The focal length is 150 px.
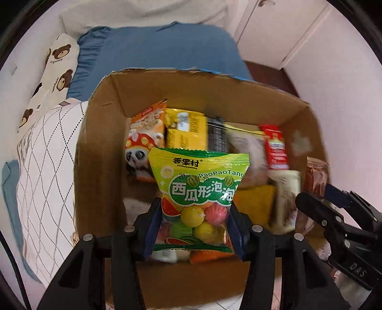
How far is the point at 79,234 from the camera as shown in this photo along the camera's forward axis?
8.6 cm

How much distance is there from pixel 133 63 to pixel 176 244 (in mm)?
940

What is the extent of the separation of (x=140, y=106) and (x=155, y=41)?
0.946 meters

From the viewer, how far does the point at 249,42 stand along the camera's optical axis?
3.841 feet

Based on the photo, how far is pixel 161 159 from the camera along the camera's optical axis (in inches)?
3.96

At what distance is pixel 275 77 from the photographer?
149.8 cm

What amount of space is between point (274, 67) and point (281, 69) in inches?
4.60

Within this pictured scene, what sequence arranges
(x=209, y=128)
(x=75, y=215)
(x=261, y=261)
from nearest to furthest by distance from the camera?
1. (x=261, y=261)
2. (x=75, y=215)
3. (x=209, y=128)

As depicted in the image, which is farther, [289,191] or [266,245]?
[289,191]

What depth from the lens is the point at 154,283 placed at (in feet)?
0.401

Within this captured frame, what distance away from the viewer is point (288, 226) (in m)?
0.205

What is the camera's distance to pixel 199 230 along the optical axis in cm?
9.5

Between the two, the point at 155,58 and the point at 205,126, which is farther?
the point at 155,58

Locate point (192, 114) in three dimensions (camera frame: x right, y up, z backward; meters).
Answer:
(-0.002, 0.071, -0.208)

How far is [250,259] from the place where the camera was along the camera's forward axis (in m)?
0.065

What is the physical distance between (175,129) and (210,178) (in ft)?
0.375

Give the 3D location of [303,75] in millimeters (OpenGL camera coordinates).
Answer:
(1421, 1133, -1235)
